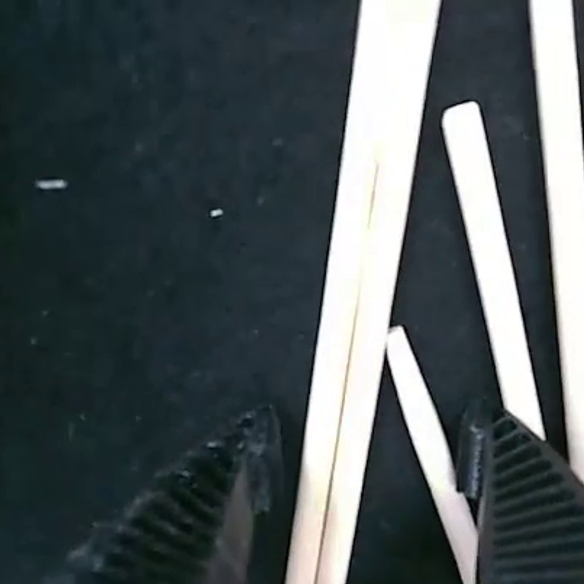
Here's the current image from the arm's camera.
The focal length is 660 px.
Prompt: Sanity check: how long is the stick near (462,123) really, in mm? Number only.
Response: 55

